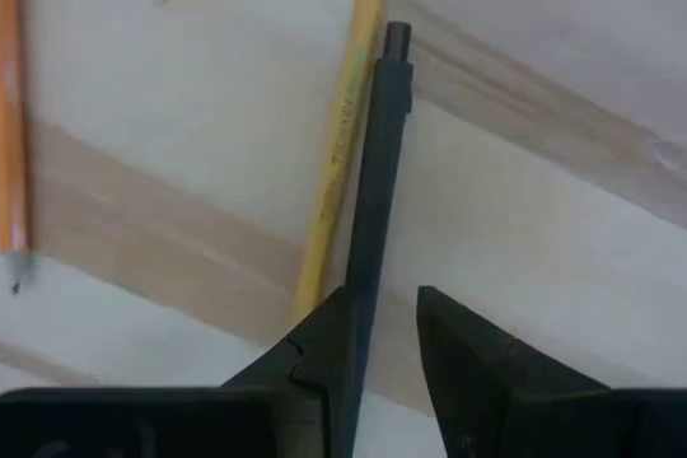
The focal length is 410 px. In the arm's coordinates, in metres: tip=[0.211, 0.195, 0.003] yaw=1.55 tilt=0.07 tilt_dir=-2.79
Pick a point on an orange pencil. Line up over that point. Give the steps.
Orange pencil: pixel (5, 140)
Where the gripper would land: (384, 280)
Gap right in the picture ≈ -0.109 m
Gap up in the picture ≈ 0.042 m
Picture right, in the arm's axes = (cos(yaw), sin(yaw)) = (cos(1.55), sin(1.55)) = (0.021, 1.000)
Picture up, in the arm's axes = (-sin(yaw), cos(yaw)) = (-1.000, 0.021)
Move = gap right · picture right + gap up · picture up = -0.109 · (0.021, 1.000) + 0.042 · (-1.000, 0.021) = (-0.044, -0.108) m
New position = tip + move = (0.211, 0.195) + (-0.044, -0.108) = (0.167, 0.087) m
Length of the move = √((-0.044)² + (-0.108)²) = 0.117 m
Lined up to begin with (within 0.02 m)? 0.117 ≥ 0.02, so no
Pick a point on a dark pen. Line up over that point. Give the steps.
Dark pen: pixel (372, 191)
Where the gripper would land: (384, 280)
Gap right in the picture ≈ -0.005 m
Gap up in the picture ≈ 0.027 m
Picture right, in the arm's axes = (cos(yaw), sin(yaw)) = (cos(1.55), sin(1.55)) = (0.021, 1.000)
Picture up, in the arm's axes = (-sin(yaw), cos(yaw)) = (-1.000, 0.021)
Move = gap right · picture right + gap up · picture up = -0.005 · (0.021, 1.000) + 0.027 · (-1.000, 0.021) = (-0.027, -0.004) m
New position = tip + move = (0.211, 0.195) + (-0.027, -0.004) = (0.184, 0.191) m
Length of the move = √((-0.027)² + (-0.004)²) = 0.027 m
Lined up to begin with (within 0.02 m)? 0.027 ≥ 0.02, so no
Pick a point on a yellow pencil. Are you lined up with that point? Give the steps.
Yellow pencil: pixel (336, 152)
Where the gripper would land: (384, 280)
Gap right in the picture ≈ -0.015 m
Gap up in the picture ≈ 0.038 m
Picture right, in the arm's axes = (cos(yaw), sin(yaw)) = (cos(1.55), sin(1.55)) = (0.021, 1.000)
Picture up, in the arm's axes = (-sin(yaw), cos(yaw)) = (-1.000, 0.021)
Move = gap right · picture right + gap up · picture up = -0.015 · (0.021, 1.000) + 0.038 · (-1.000, 0.021) = (-0.038, -0.014) m
New position = tip + move = (0.211, 0.195) + (-0.038, -0.014) = (0.173, 0.181) m
Length of the move = √((-0.038)² + (-0.014)²) = 0.040 m
Lined up (within 0.02 m)? 0.040 ≥ 0.02, so no
